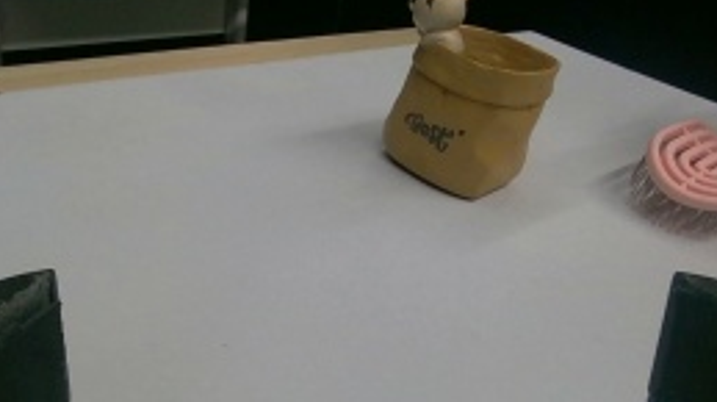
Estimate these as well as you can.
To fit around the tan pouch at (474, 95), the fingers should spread 3.0 inches.
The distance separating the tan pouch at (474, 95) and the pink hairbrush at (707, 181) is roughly 6.2 inches.
